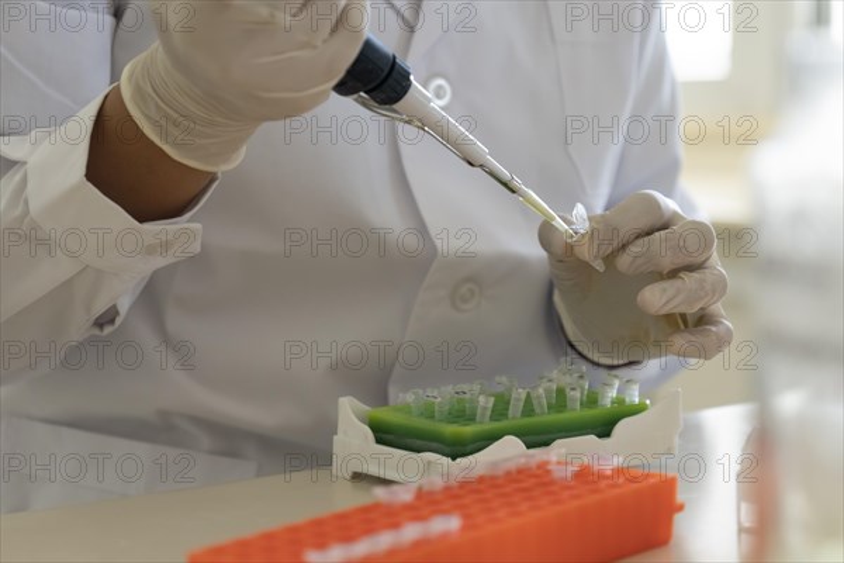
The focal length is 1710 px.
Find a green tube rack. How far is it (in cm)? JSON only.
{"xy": [497, 428], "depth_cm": 72.2}
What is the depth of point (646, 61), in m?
1.002
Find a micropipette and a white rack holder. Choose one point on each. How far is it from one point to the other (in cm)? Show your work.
Micropipette: pixel (424, 114), depth ≈ 71.8 cm
White rack holder: pixel (431, 465), depth ≈ 70.7 cm
Difference across the image ≈ 14.6 cm
Depth difference = 71.8 - 70.7 = 1.1 cm
Total distance = √(difference across the image² + depth difference²) = √(14.6² + 1.1²) = 14.6 cm
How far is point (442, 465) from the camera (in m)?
0.703
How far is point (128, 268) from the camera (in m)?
0.758
